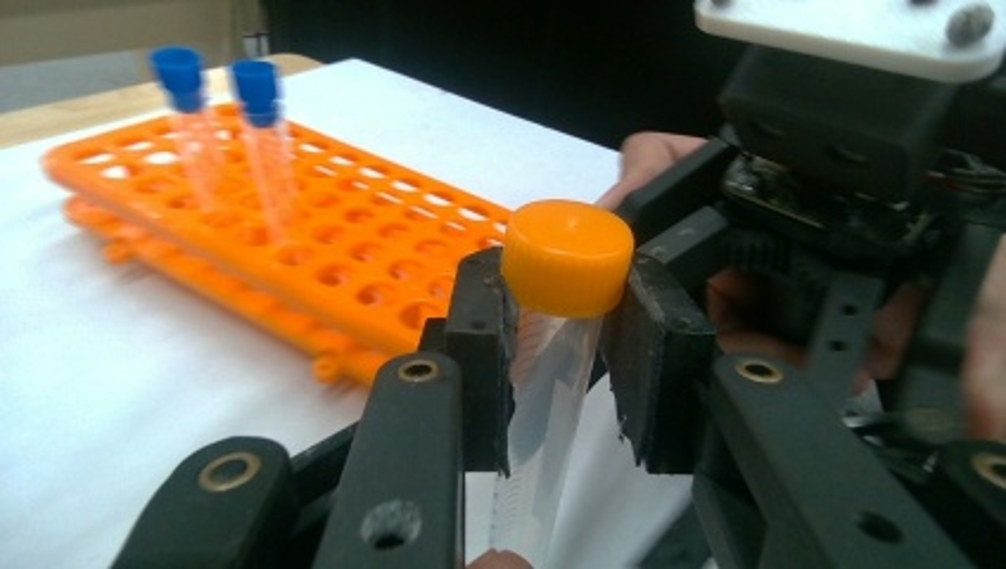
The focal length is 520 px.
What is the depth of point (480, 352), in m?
0.079
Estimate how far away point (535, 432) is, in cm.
10.2
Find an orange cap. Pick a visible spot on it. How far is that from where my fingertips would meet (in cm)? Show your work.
Where the fingertips would meet: at (548, 293), depth: about 11.2 cm
Orange cap: at (565, 252), depth: about 8.7 cm
Forward = object depth - fingertip depth = 8.7 - 11.2 = -2.5 cm
Right of the fingertips: about 0.1 cm
Down from the fingertips: about -0.7 cm
Distance = sqrt(forward^2 + right^2 + down^2) = sqrt((-2.5)^2 + 0.1^2 + (-0.7)^2) = 2.6 cm
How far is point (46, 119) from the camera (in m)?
0.419
